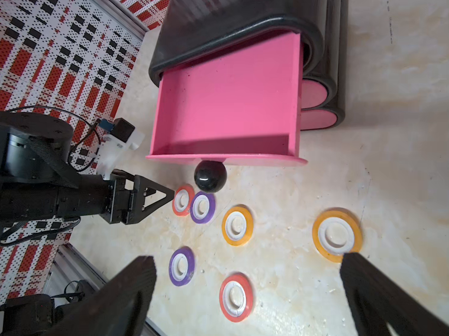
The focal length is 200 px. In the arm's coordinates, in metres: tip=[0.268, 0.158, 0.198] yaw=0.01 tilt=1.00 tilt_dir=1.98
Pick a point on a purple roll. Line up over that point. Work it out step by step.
Purple roll: at (180, 276)
Going straight down, the gripper lands at: (328, 260)
Offset right in the image ≈ -0.250 m
Offset up in the image ≈ -0.029 m
Image right, in the arm's axes = (cos(yaw), sin(yaw)) = (cos(0.01), sin(0.01)) = (1.000, 0.010)
Image up, in the arm's axes = (-sin(yaw), cos(yaw)) = (-0.010, 1.000)
Move = offset right × image right + offset up × image up = -0.250 × (1.000, 0.010) + (-0.029) × (-0.010, 1.000) = (-0.250, -0.032) m
Goal = tip + move = (0.268, 0.158) + (-0.250, -0.032) = (0.018, 0.126) m
Distance to move = √((-0.250)² + (-0.032)²) = 0.252 m
Lined up already (within 0.02 m)? 0.252 ≥ 0.02, so no
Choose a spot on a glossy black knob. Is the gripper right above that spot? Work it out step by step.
Glossy black knob: at (210, 177)
Going straight down, the gripper lands at: (328, 260)
Offset right in the image ≈ -0.065 m
Offset up in the image ≈ 0.066 m
Image right, in the arm's axes = (cos(yaw), sin(yaw)) = (cos(0.01), sin(0.01)) = (1.000, 0.010)
Image up, in the arm's axes = (-sin(yaw), cos(yaw)) = (-0.010, 1.000)
Move = offset right × image right + offset up × image up = -0.065 × (1.000, 0.010) + 0.066 × (-0.010, 1.000) = (-0.066, 0.065) m
Goal = tip + move = (0.268, 0.158) + (-0.066, 0.065) = (0.202, 0.223) m
Distance to move = √((-0.066)² + 0.065²) = 0.093 m
Lined up (within 0.02 m)? 0.093 ≥ 0.02, so no
